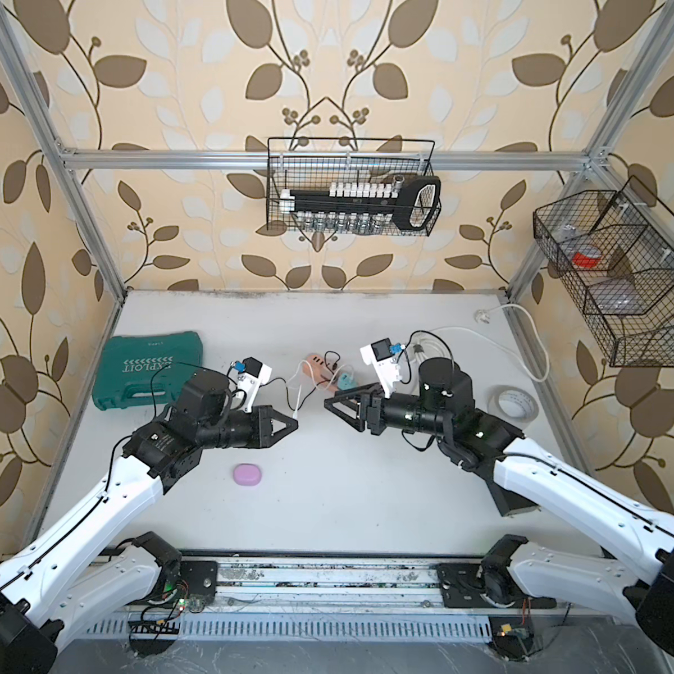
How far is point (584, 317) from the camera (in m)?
0.76
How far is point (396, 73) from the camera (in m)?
0.81
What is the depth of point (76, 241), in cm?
107.4
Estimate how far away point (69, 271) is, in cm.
103.4
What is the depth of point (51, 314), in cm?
92.9
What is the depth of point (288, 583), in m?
0.76
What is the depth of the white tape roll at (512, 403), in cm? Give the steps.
Physical size ≈ 11.3 cm
Edges: (487, 403), (538, 403)
Apparent size = 538 - 487 = 51 px
Focal length ≈ 410 px
Depth = focal length · physical size / apparent size = 410 · 11.3 / 51 = 90.8 cm
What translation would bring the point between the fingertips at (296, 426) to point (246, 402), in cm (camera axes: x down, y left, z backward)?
-5.0, 8.1, 5.8
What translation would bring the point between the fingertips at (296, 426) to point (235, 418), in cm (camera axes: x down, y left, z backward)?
-3.0, 9.6, 8.5
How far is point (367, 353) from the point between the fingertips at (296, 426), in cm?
18.2
